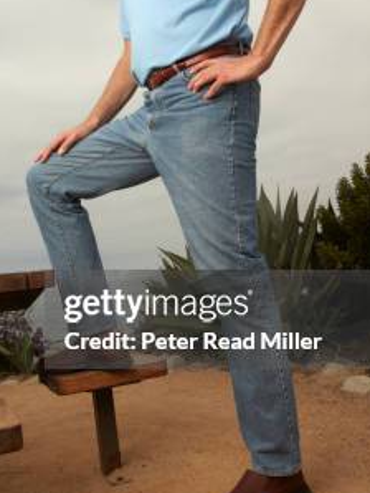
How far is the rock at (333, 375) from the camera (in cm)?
442.2
